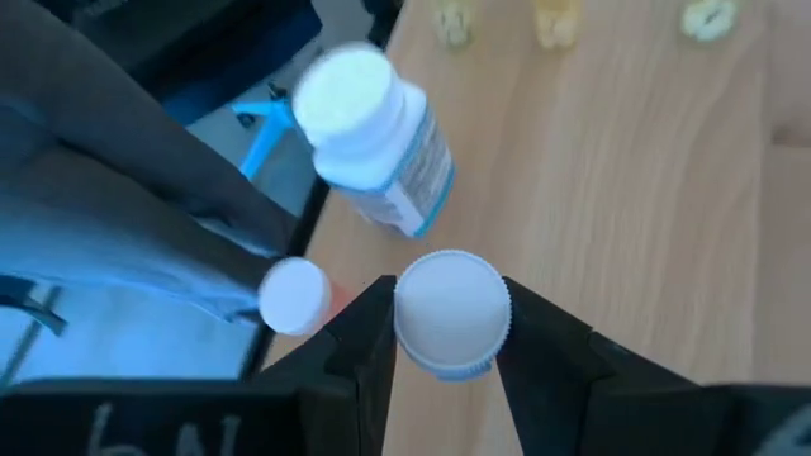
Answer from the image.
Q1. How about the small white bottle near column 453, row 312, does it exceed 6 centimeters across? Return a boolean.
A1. False

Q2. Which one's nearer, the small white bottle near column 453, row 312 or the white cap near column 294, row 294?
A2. The small white bottle.

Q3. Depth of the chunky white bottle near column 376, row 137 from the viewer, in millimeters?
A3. About 145 millimeters.

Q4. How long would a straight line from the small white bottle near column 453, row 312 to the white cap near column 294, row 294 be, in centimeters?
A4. About 7.1 centimeters.

